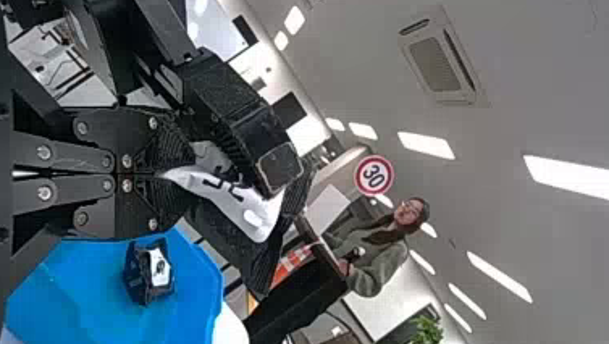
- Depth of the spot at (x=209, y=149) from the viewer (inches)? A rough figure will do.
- 7 in.
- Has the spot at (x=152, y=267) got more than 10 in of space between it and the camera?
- Yes.
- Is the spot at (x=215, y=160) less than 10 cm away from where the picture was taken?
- No.
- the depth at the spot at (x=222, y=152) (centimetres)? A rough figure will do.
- 17 cm.
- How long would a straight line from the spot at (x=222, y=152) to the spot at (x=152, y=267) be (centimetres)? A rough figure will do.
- 38 cm.
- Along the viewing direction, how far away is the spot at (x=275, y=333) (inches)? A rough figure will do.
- 79 in.
